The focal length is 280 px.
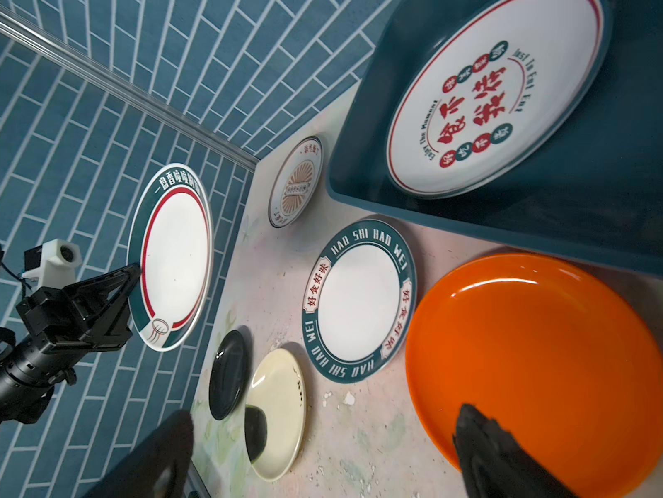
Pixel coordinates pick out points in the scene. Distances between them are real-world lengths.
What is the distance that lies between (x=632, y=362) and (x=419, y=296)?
5.87 inches

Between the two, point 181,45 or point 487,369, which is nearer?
point 487,369

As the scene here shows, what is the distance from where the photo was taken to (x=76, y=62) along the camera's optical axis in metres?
0.614

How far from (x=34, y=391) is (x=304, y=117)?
640 mm

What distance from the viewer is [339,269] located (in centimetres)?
39.0

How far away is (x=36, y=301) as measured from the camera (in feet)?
0.875

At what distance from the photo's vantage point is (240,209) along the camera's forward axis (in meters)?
0.851

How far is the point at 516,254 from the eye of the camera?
0.705 ft

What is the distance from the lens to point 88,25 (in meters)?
0.550

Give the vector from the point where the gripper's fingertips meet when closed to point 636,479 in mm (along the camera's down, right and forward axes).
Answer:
(53, 158, 50)

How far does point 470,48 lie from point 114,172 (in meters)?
0.750

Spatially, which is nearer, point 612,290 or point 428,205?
point 612,290

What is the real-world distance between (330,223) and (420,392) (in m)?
0.273

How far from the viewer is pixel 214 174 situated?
2.660 feet

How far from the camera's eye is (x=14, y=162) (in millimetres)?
545

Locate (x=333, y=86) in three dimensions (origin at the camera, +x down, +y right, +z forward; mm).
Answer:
(-308, 3, 581)

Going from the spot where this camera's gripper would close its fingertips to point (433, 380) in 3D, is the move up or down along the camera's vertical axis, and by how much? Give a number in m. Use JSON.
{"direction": "down", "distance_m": 0.049}

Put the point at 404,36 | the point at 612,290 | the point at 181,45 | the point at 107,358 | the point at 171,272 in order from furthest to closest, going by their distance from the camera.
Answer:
the point at 107,358 > the point at 181,45 > the point at 404,36 > the point at 171,272 > the point at 612,290

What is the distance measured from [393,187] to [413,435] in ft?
0.799

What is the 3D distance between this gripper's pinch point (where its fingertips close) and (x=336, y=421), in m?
0.259

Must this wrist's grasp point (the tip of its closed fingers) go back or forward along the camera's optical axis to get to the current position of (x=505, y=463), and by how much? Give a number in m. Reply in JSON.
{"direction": "back", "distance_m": 0.024}

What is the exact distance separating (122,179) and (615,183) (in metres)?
0.847

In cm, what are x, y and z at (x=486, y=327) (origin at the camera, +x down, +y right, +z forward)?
(5.8, 12.1, 22.3)

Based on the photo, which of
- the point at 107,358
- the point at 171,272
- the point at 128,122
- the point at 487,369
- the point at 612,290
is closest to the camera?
the point at 612,290

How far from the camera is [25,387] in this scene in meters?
0.269

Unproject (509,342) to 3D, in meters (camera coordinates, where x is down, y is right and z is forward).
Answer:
(0.064, 0.130, 0.210)

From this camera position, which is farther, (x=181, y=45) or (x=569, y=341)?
(x=181, y=45)
